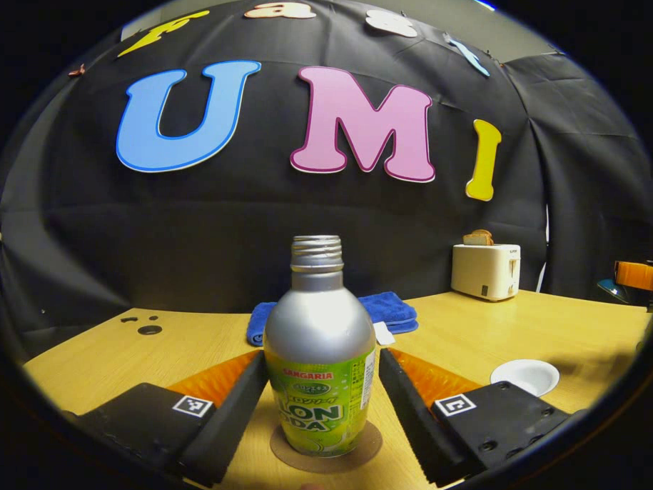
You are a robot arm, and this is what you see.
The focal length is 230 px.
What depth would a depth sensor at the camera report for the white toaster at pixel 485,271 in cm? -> 44.4
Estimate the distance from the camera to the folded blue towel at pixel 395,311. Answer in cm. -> 34.7
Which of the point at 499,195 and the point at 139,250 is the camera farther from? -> point at 499,195
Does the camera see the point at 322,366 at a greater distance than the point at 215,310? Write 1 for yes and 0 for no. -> 0
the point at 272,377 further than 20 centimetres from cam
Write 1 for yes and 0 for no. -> 0
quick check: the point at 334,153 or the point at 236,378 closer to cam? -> point at 236,378
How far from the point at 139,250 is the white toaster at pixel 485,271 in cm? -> 73.3
